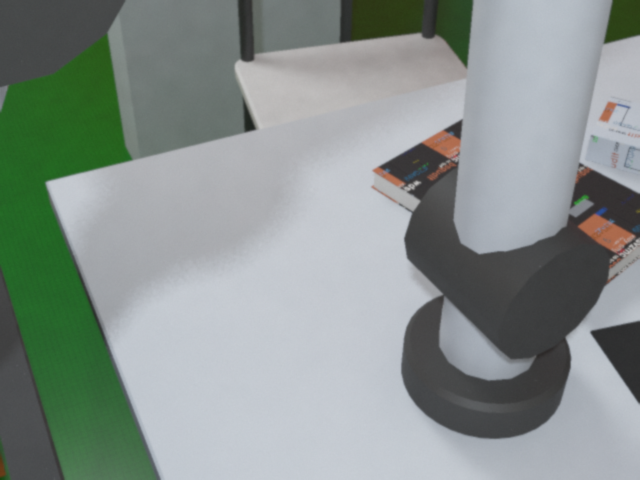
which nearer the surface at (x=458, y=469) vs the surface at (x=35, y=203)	the surface at (x=458, y=469)
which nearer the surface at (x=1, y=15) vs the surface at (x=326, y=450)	the surface at (x=1, y=15)
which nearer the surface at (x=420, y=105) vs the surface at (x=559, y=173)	the surface at (x=559, y=173)
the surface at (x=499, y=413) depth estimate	22.5 inches
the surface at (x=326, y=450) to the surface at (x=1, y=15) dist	16.0 inches
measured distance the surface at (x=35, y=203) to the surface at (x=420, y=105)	58.2 inches
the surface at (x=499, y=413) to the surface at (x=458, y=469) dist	1.8 inches
